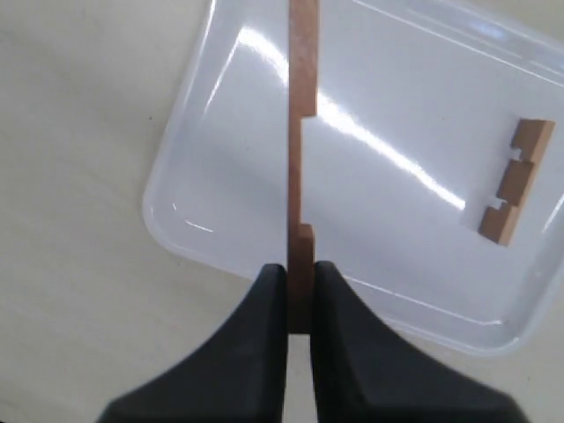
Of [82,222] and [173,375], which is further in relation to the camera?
[82,222]

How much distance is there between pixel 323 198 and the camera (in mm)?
268

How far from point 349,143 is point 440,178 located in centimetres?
6.1

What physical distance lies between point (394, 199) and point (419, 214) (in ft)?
0.061

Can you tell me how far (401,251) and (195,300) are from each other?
135mm

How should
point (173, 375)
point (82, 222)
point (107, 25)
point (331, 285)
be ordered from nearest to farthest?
1. point (173, 375)
2. point (331, 285)
3. point (107, 25)
4. point (82, 222)

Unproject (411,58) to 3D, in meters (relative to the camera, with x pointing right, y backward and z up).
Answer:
(0.076, -0.254, 0.079)

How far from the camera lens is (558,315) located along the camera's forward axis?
29.0 centimetres

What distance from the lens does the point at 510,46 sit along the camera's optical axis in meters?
0.251

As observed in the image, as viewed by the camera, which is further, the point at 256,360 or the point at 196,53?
the point at 196,53

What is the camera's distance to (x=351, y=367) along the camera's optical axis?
66 millimetres

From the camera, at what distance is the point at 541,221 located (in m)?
0.277

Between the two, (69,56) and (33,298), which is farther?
(33,298)

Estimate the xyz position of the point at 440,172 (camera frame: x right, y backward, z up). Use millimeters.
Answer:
(98, -268, 13)

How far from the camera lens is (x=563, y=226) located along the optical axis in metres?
0.277

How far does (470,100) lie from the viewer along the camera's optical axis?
0.852 ft

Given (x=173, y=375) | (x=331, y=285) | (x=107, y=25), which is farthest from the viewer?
(x=107, y=25)

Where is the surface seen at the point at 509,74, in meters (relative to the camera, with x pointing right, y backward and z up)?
(0.134, -0.258, 0.070)

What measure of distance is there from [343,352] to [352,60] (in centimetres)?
21.1

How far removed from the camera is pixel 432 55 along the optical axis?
25.4cm

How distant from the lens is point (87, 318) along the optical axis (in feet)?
0.915

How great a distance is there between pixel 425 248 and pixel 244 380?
23.6 centimetres

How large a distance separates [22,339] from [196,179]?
154 mm
